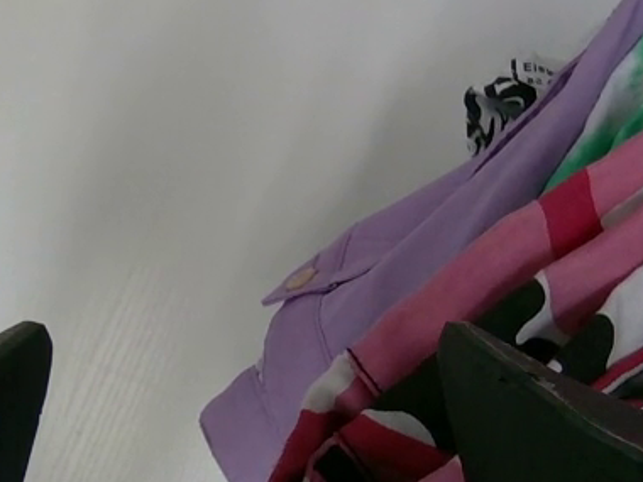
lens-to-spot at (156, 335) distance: 39 cm
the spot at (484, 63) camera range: 42 cm
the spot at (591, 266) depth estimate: 19 cm
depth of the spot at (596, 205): 20 cm
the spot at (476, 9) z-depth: 42 cm
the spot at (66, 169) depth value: 39 cm
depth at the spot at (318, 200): 40 cm
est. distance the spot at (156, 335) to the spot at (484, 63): 26 cm
